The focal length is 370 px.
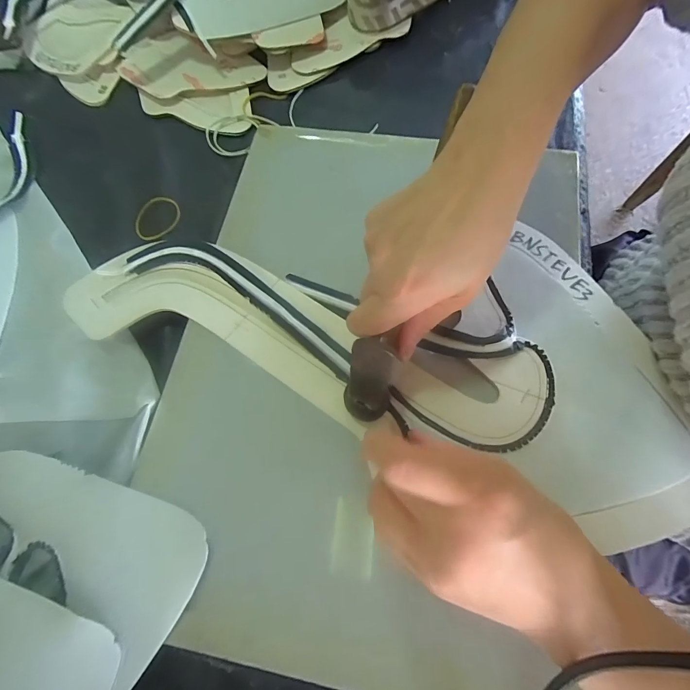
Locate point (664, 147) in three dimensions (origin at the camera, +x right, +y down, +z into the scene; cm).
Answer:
(106.7, -66.0, 123.5)

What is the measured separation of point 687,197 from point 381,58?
34.7 centimetres

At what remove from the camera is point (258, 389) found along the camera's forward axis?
26.2 cm

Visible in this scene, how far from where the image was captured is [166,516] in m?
0.24

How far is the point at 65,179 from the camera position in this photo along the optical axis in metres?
0.36

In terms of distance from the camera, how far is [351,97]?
38.0 centimetres

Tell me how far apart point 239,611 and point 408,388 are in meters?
0.17

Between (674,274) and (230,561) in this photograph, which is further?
(230,561)

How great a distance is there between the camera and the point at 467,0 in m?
0.42

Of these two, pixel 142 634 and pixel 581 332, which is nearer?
pixel 142 634

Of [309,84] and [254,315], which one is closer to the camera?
[254,315]

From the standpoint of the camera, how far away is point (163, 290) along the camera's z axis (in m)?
0.29

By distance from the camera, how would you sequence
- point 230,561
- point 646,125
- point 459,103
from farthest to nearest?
point 646,125 > point 459,103 > point 230,561

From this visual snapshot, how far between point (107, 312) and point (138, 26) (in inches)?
11.46

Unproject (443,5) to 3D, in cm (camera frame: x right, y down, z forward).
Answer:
(11.1, -38.2, 41.6)

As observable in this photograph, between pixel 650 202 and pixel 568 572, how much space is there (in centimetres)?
136.4

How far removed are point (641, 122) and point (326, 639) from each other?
184.9 centimetres

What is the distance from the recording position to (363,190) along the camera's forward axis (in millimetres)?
360

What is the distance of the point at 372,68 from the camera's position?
0.39 meters

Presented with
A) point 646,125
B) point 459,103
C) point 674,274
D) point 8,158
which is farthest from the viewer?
point 646,125

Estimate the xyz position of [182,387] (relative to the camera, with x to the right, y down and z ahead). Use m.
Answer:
(-0.115, 0.030, 0.262)

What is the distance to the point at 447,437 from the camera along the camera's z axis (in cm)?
24.2

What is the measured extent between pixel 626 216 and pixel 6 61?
4.717ft
